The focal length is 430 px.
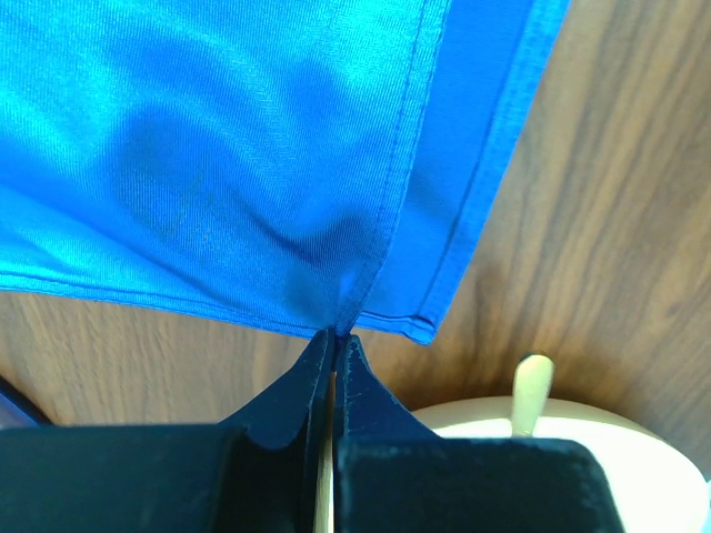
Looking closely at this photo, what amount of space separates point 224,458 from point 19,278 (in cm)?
15.5

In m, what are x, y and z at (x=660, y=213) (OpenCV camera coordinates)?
(0.098, -0.019, 0.141)

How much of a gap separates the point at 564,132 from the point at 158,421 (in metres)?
0.21

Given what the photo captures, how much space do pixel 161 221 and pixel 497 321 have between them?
0.408ft

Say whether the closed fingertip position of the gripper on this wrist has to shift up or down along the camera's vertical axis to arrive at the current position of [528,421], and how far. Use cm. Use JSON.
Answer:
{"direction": "down", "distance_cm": 2.8}

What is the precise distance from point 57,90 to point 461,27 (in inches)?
4.27

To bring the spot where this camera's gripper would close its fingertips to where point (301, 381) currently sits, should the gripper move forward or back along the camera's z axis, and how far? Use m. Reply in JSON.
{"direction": "back", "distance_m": 0.051}

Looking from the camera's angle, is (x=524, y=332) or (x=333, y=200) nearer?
(x=333, y=200)

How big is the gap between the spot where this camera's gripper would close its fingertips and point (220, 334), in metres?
0.05

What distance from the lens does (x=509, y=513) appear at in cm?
3.0

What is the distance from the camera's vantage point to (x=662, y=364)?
0.18 m

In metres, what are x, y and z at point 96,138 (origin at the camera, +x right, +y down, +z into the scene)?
(-0.075, -0.037, 0.121)

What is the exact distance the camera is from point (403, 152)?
124 millimetres

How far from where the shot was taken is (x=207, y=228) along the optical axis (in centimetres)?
13.7

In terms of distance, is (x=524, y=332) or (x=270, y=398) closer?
(x=270, y=398)

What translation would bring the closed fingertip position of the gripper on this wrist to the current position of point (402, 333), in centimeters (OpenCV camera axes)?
(2.3, 0.0, 1.6)

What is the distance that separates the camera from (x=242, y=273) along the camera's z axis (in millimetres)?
144

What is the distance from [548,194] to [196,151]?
10.9 cm

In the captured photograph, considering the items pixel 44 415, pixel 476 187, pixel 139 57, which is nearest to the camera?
pixel 139 57

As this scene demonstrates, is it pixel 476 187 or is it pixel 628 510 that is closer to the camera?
pixel 476 187

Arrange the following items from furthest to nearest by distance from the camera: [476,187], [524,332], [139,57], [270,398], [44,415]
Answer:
[44,415] > [524,332] > [476,187] > [139,57] > [270,398]

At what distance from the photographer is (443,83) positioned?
116mm

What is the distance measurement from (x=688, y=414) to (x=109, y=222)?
25.6 cm

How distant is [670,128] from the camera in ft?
0.41

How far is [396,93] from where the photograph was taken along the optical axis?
0.379 ft

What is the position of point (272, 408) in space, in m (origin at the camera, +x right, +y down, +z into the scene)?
(-0.017, 0.026, 0.083)

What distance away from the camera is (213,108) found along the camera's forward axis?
119 millimetres
